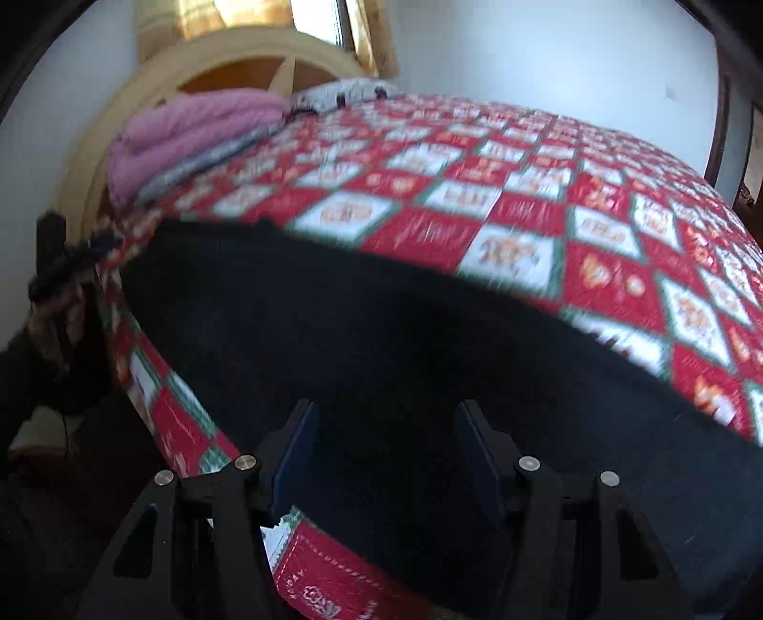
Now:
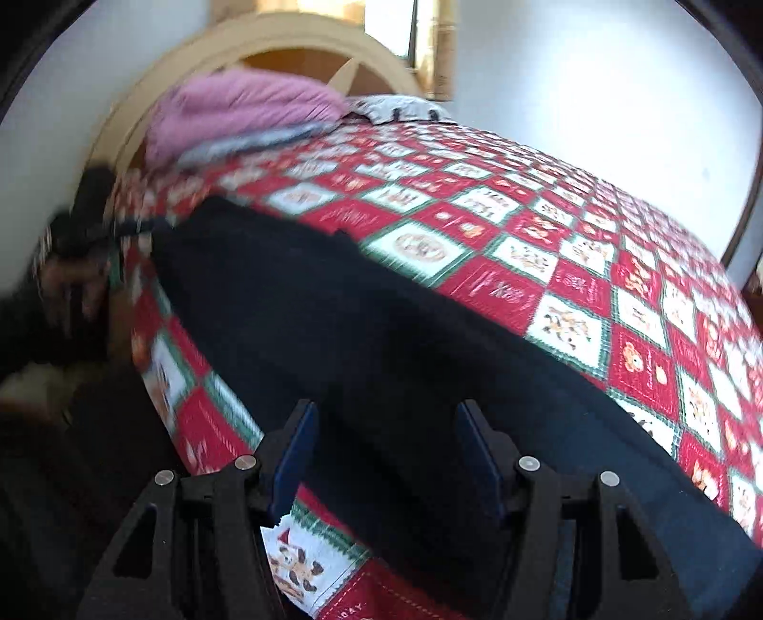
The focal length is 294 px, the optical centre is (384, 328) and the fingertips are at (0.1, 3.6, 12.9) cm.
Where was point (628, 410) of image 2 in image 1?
[592, 328]
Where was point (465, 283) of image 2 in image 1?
[389, 235]
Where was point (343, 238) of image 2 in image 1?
[266, 225]
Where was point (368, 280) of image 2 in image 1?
[295, 258]
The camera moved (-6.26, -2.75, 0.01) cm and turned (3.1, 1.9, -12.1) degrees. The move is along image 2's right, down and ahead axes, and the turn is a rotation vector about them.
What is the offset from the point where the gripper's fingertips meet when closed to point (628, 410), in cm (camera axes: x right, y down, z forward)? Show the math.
Same point in image 1: (592, 328)
Lens distortion: too large to triangulate
Depth by eye ≈ 16.6 cm
Right of the camera ≈ 19.5 cm
Down from the camera ≈ 6.5 cm
From the fingertips = (right, down, depth) - fingertips = (19.5, 6.5, 16.6) - (0.1, 3.6, 12.9) = (19.4, 2.9, 3.7) cm
Between the fingers? no
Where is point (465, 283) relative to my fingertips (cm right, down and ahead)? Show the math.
Same point in image 1: (389, 235)
Lens distortion: small
Without the rotation = (389, 235) rotated by (-3.1, -1.9, 12.1) degrees = (397, 254)
Shift in x = 397 - 465 = -68 px
Pixels from centre = 397 - 384 = 13 px
Depth = (focal length × move right - pixels from centre × move ahead) / shift = (294 × (-6.26) - 13 × 0.01) / (-68) = (-1840.44 - 0.13) / (-68) = -1840.57 / (-68) = 27.1 cm
Right of the camera ≈ 7.7 cm
Down from the camera ≈ -4.3 cm
From the fingertips = (right, down, depth) - fingertips = (7.7, -4.3, 27.1) - (0.1, 3.6, 12.9) = (7.6, -7.9, 14.2) cm
Between the fingers? no
